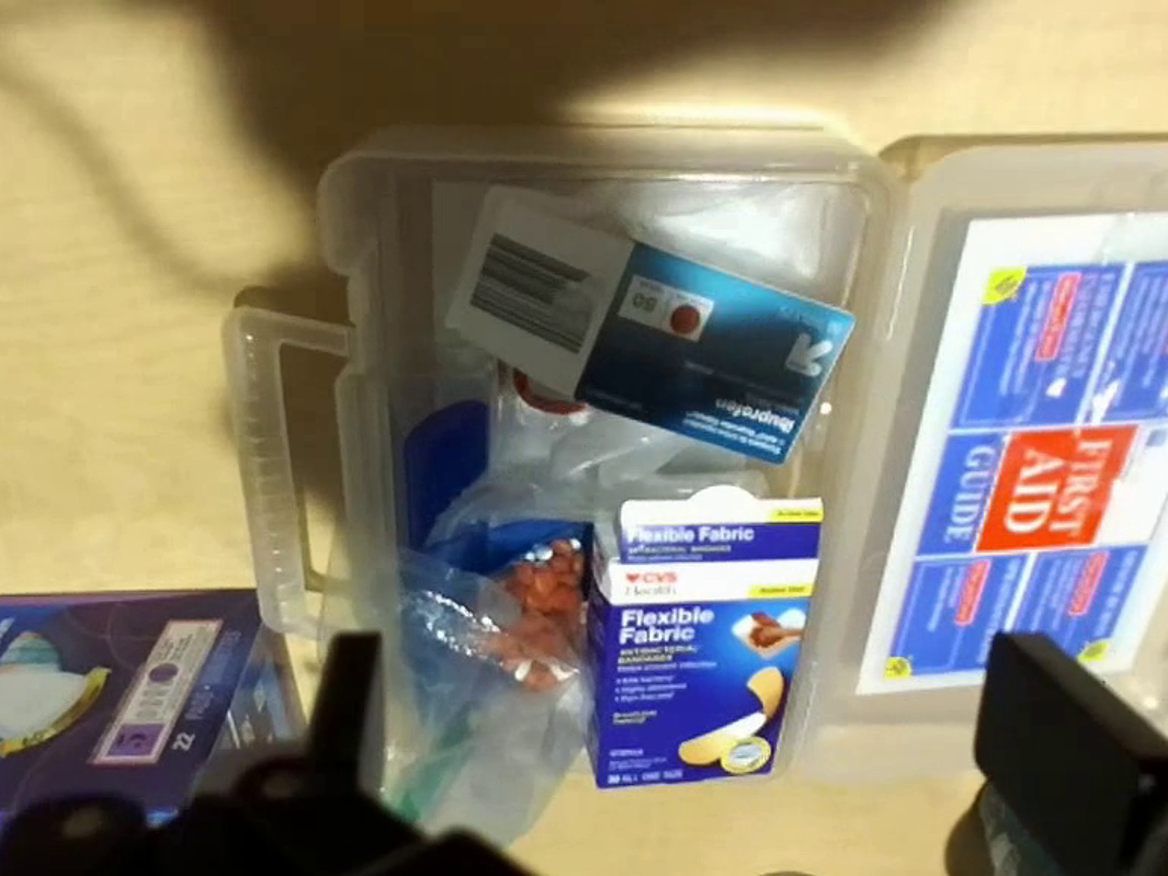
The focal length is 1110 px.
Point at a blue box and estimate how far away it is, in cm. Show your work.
Position in the image: (706, 561)
Endpoints: (590, 630), (797, 648)
Size in the image = √((797 - 590)² + (648 - 630)²) = 208 px
Physical size ≈ 7.9 cm
Depth = focal length · physical size / size in the image = 1110 · 7.9 / 208 = 42.2 cm
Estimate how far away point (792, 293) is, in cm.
33.8
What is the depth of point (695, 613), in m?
0.40
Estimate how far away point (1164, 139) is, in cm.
35.9
